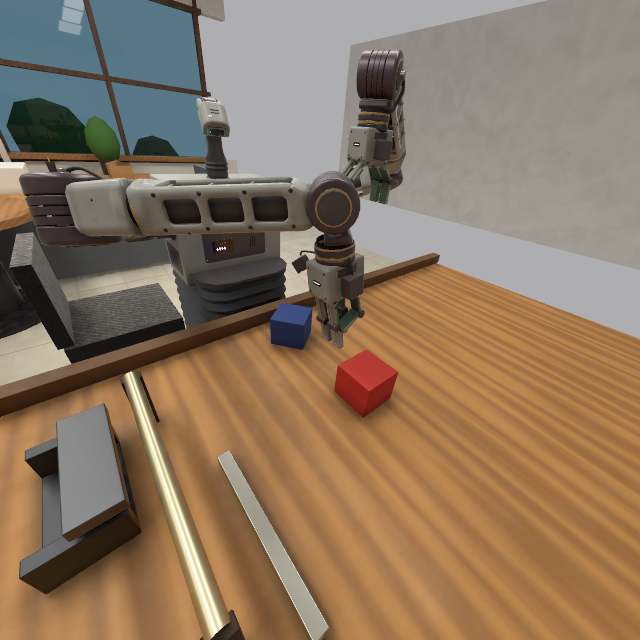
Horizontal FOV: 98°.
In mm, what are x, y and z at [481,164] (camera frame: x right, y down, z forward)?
(3260, -3139, 5533)

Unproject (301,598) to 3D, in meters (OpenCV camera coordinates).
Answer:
(-0.021, 0.323, 0.318)

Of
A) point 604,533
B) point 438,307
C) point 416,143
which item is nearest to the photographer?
point 604,533

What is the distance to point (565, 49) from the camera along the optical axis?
423.4cm

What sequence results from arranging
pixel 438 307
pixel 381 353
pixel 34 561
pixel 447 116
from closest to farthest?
pixel 34 561 → pixel 381 353 → pixel 438 307 → pixel 447 116

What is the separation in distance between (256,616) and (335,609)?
0.305ft

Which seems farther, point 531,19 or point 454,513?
point 531,19

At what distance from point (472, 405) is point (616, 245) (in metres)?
6.057

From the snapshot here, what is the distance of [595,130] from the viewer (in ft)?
13.941

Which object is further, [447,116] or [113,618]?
[447,116]

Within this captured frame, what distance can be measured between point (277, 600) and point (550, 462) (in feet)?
1.686

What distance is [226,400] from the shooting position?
572 millimetres

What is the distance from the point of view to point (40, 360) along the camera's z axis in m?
1.840

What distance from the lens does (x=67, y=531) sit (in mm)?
301

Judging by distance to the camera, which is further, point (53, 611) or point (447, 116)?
point (447, 116)

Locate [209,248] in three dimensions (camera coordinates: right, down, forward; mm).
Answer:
(-340, -220, 842)

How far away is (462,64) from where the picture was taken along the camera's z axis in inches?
207.78

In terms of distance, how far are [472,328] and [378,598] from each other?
2.447ft

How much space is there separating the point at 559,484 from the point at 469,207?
6.730 meters

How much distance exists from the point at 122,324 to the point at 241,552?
1.402m

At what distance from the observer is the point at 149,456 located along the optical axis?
1.107 ft

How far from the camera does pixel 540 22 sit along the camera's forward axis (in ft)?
14.264

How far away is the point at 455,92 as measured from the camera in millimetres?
5502
